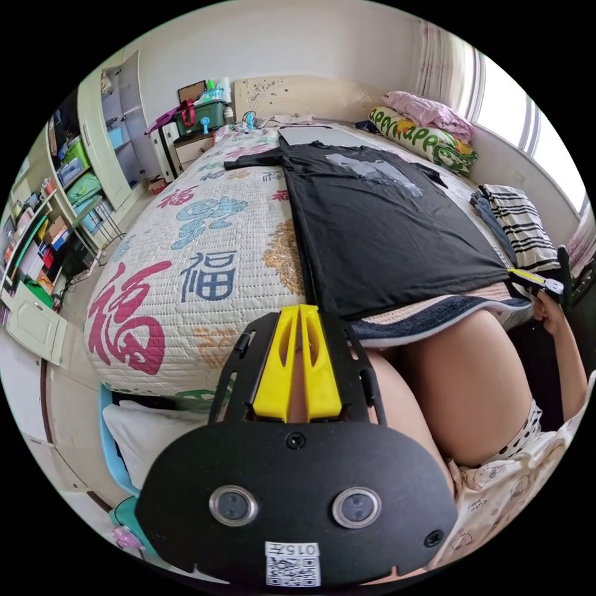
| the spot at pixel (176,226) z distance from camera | 0.389 m. |
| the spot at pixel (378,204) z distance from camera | 0.410 m. |
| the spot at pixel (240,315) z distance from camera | 0.271 m. |
